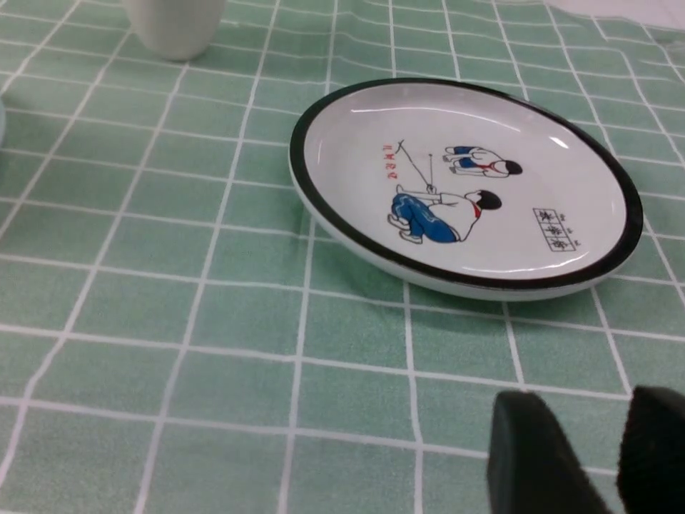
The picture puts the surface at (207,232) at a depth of 326 millimeters.
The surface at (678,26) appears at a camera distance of 631 millimeters.
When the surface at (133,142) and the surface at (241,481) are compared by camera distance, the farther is the surface at (133,142).
